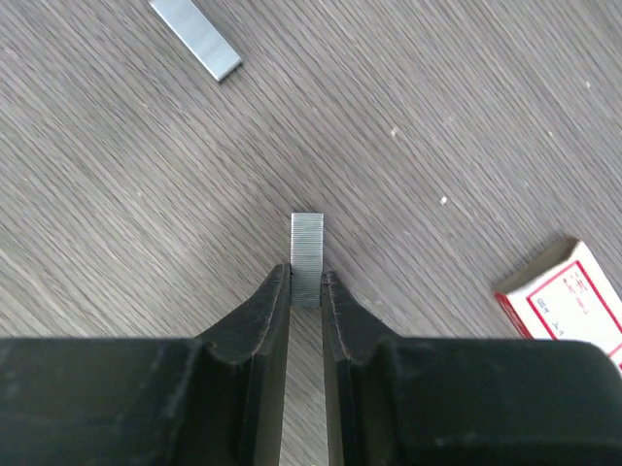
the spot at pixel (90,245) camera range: 0.145 meters
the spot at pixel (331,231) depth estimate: 0.152 meters
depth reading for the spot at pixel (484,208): 0.157 meters
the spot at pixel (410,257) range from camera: 0.156 meters
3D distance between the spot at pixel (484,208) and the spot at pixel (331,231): 0.064 meters
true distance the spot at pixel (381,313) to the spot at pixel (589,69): 0.133 meters
